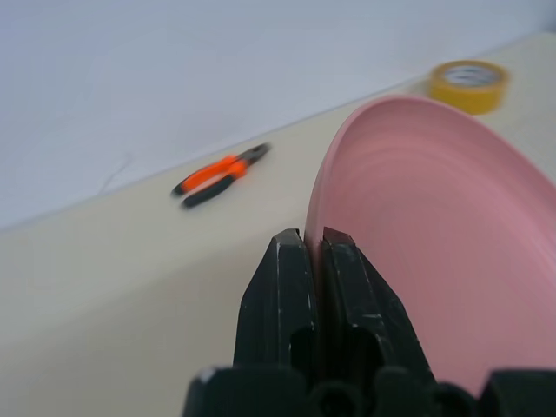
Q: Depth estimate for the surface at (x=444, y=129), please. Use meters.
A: 0.182
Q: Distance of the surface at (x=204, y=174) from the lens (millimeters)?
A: 454
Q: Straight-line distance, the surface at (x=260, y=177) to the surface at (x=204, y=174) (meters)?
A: 0.074
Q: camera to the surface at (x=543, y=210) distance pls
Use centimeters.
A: 19.8
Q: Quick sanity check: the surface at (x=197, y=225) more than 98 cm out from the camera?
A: no
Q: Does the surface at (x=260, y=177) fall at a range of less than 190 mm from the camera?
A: no
